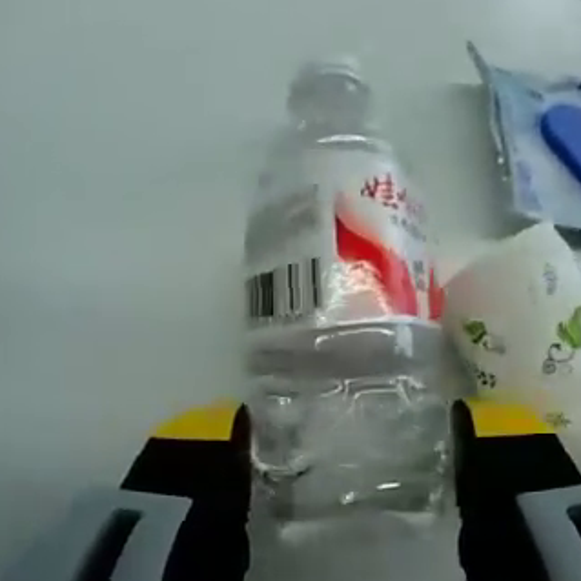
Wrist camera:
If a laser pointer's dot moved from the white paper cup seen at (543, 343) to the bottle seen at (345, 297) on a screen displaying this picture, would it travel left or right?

Left.

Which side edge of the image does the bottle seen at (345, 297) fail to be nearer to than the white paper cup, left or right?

Right.

